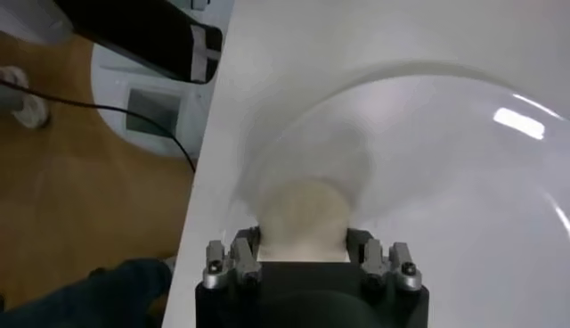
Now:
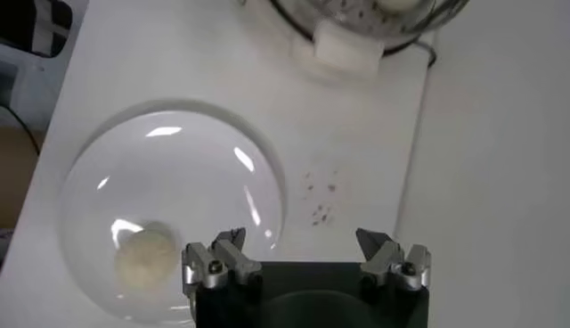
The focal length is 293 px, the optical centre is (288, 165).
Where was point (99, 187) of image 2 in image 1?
hidden
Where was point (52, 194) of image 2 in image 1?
[212, 239]
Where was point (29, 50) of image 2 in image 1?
[189, 79]
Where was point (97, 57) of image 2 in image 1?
[261, 21]
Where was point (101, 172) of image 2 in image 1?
hidden
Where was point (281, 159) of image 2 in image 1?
out of view
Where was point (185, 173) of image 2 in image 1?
[418, 196]
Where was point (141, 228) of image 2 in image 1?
hidden
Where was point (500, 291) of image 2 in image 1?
out of view
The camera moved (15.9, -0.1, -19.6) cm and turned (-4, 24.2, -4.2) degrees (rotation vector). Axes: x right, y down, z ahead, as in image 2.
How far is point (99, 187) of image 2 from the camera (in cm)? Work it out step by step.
Same point in image 1: hidden, so can't triangulate
Depth by eye: about 41.9 cm
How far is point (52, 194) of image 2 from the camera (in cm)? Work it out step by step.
Same point in image 1: (212, 239)
Lens distortion: small
Without the rotation = (212, 239) rotated by (4, -24.2, 4.2) degrees = (50, 220)
Disparity in y = 220 - 194 = 26 px
Pixels from centre = 220 - 165 = 55 px
Depth = (focal length * move down - pixels from centre * move ahead) / disparity = (293 * (-0.1) - 55 * (-19.6)) / 26 = (-29.3 - (-1078)) / 26 = 1048.7 / 26 = 40.3 cm
